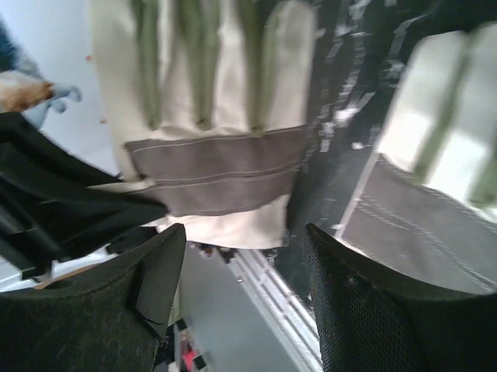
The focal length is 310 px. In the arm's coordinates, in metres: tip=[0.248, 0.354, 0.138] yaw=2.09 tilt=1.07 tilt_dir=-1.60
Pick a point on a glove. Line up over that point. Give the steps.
Glove: at (223, 77)
Spot straight below the gripper: (392, 183)
Error right in the image ≈ -0.070 m
Error up in the image ≈ 0.067 m
Image right, in the arm's axes = (cos(yaw), sin(yaw)) = (cos(2.09), sin(2.09)) = (-0.496, 0.868)
Image up, in the arm's axes = (-sin(yaw), cos(yaw)) = (-0.868, -0.496)
Move = error right × image right + error up × image up = -0.070 × (-0.496, 0.868) + 0.067 × (-0.868, -0.496) = (-0.023, -0.094) m
New position = tip + move = (0.248, 0.354) + (-0.023, -0.094) = (0.225, 0.260) m
Length of the move = √((-0.023)² + (-0.094)²) = 0.097 m
Lined up to begin with (within 0.02 m)? 0.097 ≥ 0.02, so no
